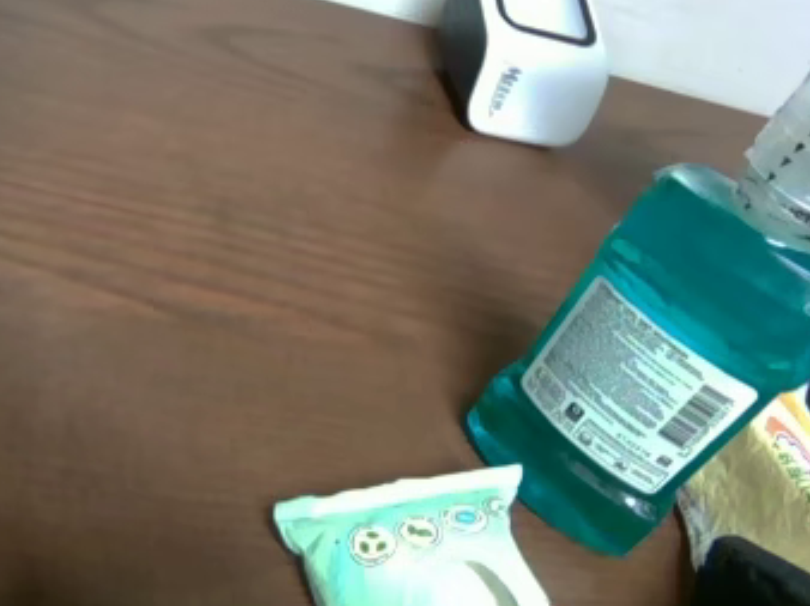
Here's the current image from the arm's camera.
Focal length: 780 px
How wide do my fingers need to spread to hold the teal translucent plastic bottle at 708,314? 6.4cm
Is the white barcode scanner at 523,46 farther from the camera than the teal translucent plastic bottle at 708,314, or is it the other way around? the white barcode scanner
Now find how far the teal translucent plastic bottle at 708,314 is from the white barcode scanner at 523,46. 28.3cm
